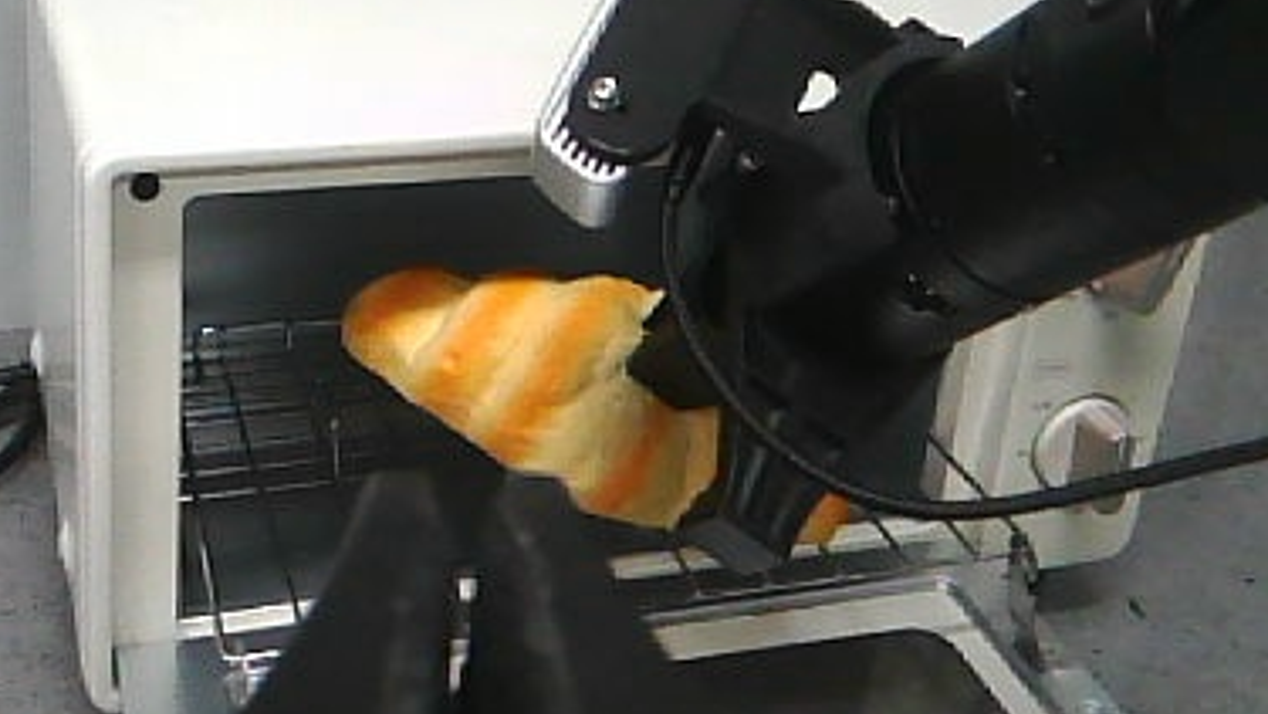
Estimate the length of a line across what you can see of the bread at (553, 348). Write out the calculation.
True span ≈ 6.0 cm
Edges: (495, 454), (595, 274)
Apparent span = √((595 − 495)² + (454 − 274)²) = 206 px
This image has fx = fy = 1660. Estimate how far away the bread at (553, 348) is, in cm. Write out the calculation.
Distance from the camera = focal length × true span / apparent span = 1660 × 6.0 / 206 = 48.3 cm
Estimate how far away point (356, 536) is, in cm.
10.0
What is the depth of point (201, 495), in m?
0.56
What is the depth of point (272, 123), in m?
0.44
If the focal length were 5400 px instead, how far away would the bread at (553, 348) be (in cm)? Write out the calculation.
Distance from the camera = focal length × true span / apparent span = 5400 × 6.0 / 206 = 157.3 cm
